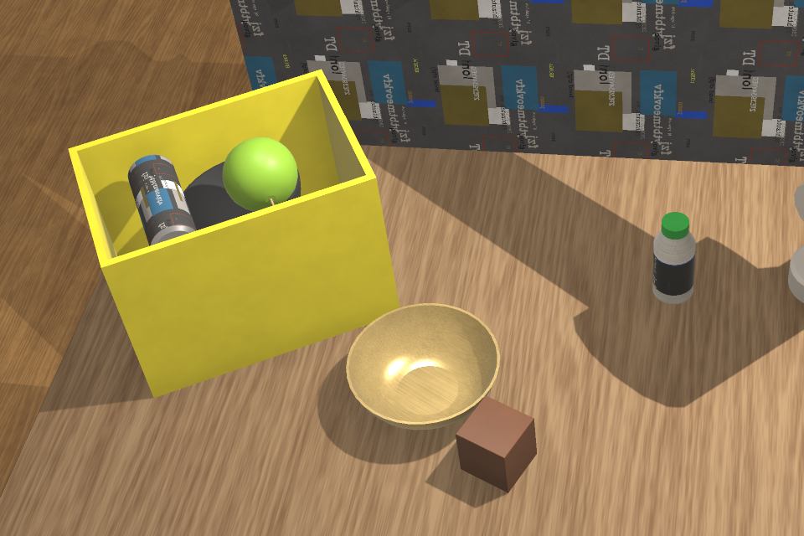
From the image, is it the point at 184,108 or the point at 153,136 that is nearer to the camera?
the point at 153,136

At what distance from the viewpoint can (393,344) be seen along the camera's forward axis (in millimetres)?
1581

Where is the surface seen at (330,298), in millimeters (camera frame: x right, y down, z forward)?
(-81, 34, 1584)

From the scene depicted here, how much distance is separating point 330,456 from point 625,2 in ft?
2.830

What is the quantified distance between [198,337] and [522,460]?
384 millimetres

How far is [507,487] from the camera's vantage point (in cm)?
144.9

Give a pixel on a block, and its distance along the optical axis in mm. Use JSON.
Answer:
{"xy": [497, 444], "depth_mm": 1423}

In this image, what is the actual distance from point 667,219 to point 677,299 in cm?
10.8

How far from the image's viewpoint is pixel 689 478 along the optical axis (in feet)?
4.735

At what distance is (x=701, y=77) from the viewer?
6.840ft

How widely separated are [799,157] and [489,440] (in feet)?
3.171

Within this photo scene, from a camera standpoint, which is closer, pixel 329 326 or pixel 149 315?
pixel 149 315

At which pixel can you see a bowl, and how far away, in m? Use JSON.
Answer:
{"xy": [423, 365], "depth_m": 1.579}

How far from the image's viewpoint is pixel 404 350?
5.198 ft

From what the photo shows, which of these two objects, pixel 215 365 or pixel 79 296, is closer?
pixel 215 365

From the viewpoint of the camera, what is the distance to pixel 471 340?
1.564 meters

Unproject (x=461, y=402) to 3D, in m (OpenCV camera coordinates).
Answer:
(0.065, 0.147, 1.537)

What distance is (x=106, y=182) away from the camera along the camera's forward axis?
161.2 centimetres

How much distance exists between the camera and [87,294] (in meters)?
2.955
